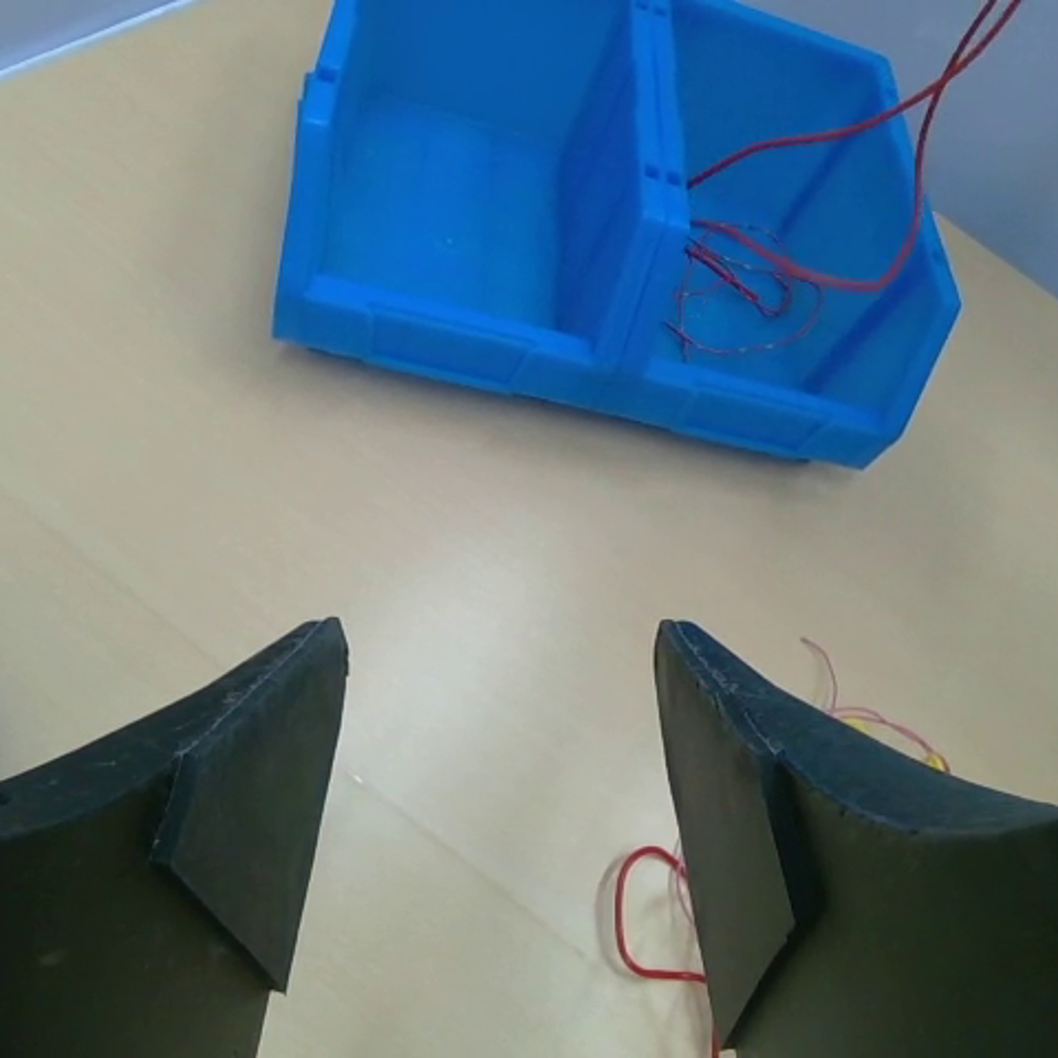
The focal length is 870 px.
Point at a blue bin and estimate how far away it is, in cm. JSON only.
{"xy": [486, 188], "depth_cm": 50.2}
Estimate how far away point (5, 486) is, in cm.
33.8
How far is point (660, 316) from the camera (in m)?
0.382
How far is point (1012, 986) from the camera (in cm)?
4.6
